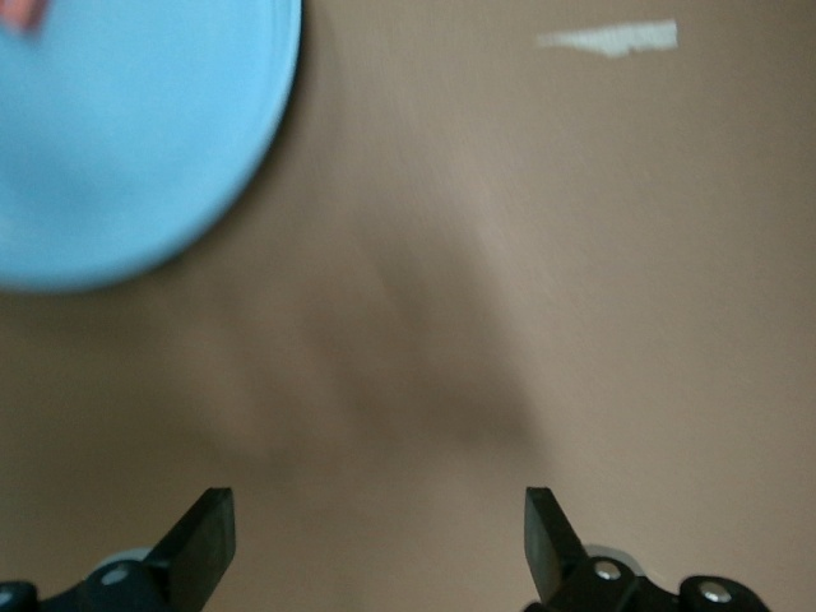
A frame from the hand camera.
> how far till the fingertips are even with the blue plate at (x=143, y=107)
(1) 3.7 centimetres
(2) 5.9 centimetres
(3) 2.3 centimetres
(1) 3.7 centimetres
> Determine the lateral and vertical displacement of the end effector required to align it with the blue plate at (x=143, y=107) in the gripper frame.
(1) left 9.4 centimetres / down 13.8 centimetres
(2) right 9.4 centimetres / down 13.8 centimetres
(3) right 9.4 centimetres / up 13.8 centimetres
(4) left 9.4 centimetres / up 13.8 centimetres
(4) left 9.4 centimetres / up 13.8 centimetres
